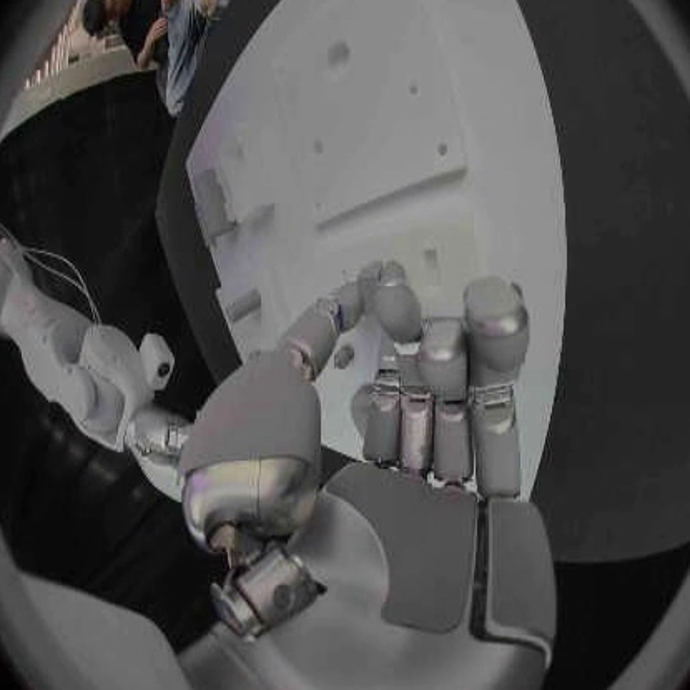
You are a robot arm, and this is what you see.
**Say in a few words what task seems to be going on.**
Handling a small part over a pale board.

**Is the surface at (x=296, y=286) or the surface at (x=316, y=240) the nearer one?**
The surface at (x=316, y=240)

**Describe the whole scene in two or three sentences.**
A grey robotic hand with metallic joints reaches over a pale board that has holes, slots and raised parts, resting on a dark surface. A second light-coloured robot arm with thin wires is on the left. Part of a person or people can be seen in the top left corner, beyond a black area.

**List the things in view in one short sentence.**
A grey robotic hand, another robot arm, a pale board with holes and raised parts, a dark round surface, and people in the background.

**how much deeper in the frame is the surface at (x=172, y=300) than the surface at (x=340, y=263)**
24.8 in

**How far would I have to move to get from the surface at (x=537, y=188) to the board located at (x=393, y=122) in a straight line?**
3.2 in

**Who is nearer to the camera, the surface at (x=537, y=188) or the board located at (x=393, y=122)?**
The surface at (x=537, y=188)

